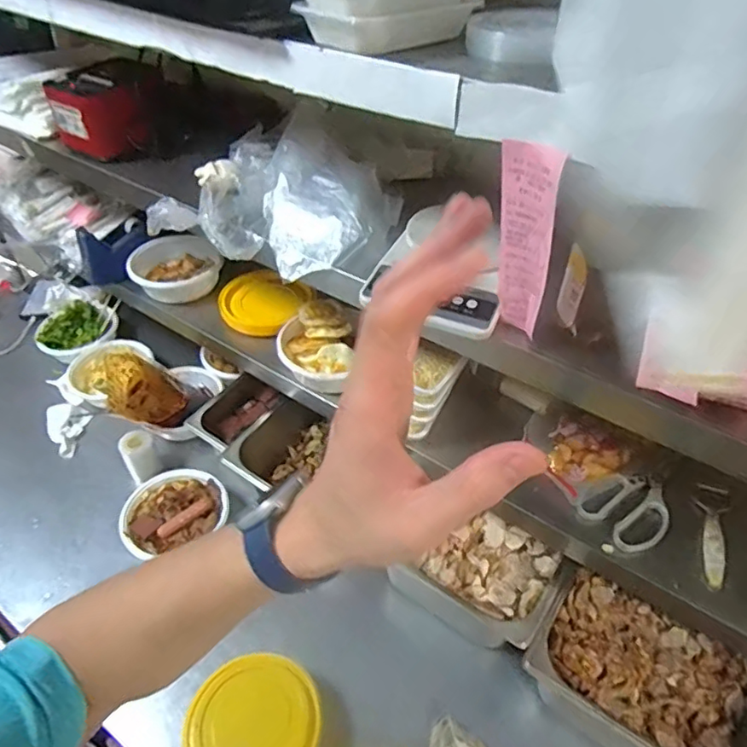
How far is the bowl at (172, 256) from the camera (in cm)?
109.5
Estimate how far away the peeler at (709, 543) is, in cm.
70.0
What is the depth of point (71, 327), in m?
1.287
